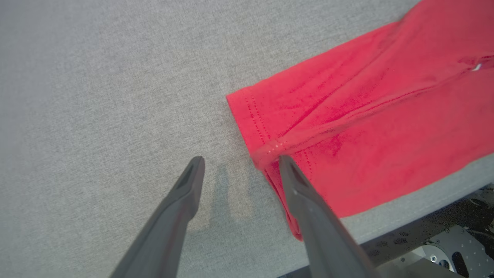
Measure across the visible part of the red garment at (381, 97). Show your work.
Actual size ≈ 13.4 cm
Edge pixels: (353, 39), (424, 186)
Apparent size = √((424 - 353)² + (186 - 39)²) = 163 px
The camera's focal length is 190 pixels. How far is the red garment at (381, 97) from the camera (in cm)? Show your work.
Depth = focal length × actual size / apparent size = 190 × 13.4 / 163 = 15.6 cm
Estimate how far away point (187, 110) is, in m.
0.155
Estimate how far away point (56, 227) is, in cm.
15.5
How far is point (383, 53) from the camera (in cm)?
14.9
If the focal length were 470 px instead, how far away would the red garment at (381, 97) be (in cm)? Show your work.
Depth = focal length × actual size / apparent size = 470 × 13.4 / 163 = 38.6 cm
